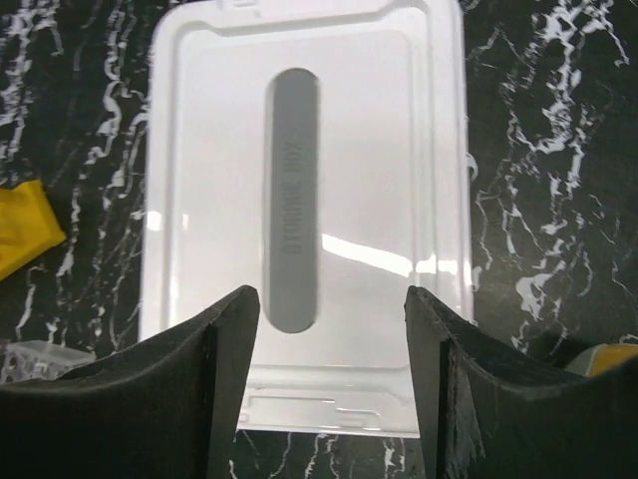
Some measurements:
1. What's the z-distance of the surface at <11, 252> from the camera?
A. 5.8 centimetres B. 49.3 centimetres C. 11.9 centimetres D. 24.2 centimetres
B
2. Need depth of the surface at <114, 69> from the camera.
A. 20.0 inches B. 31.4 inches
A
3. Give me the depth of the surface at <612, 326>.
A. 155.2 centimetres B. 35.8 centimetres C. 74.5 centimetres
B
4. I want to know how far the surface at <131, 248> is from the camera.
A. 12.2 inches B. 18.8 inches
B
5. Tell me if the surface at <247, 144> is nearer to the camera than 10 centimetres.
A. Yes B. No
B
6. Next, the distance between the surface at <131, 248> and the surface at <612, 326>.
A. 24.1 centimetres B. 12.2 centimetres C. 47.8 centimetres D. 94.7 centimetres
C
